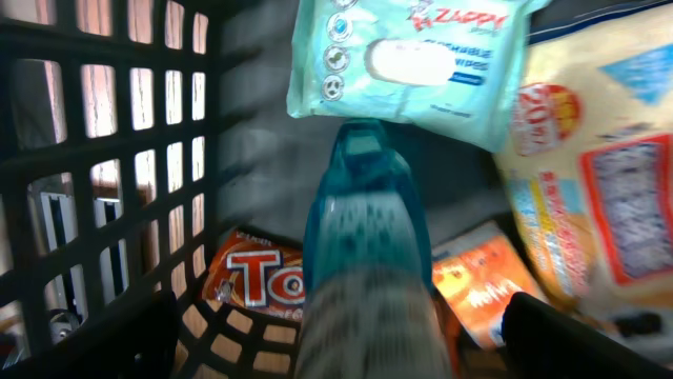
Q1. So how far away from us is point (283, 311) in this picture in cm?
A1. I'd say 21.1 cm.

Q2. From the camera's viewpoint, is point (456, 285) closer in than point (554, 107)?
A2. no

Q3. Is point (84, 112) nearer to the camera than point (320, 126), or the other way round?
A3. Point (84, 112) is nearer.

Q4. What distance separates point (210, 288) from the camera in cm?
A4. Roughly 21.1 cm from the viewpoint.

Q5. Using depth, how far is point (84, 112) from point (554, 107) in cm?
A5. The distance is about 21.6 cm.

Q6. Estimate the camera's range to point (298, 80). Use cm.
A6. Around 19.1 cm.

